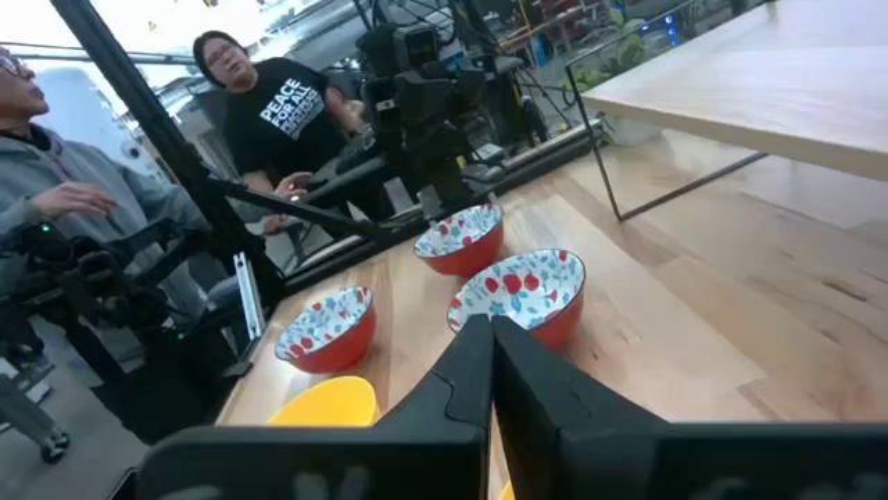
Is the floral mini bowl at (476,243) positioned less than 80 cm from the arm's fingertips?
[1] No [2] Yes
[2]
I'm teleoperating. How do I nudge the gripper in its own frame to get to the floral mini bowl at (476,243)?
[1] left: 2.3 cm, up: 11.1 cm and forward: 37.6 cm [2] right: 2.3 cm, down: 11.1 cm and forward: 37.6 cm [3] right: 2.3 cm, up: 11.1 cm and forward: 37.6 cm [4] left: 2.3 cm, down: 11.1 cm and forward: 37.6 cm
[2]
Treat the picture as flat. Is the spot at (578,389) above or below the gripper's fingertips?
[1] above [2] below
[2]
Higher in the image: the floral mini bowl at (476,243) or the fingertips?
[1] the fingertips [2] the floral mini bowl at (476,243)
[2]
